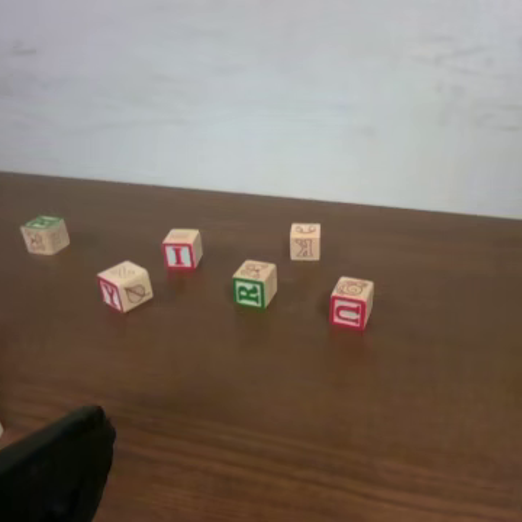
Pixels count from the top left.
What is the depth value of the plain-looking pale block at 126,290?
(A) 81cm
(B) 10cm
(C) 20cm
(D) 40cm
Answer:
(D)
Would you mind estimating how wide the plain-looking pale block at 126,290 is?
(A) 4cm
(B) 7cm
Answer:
(A)
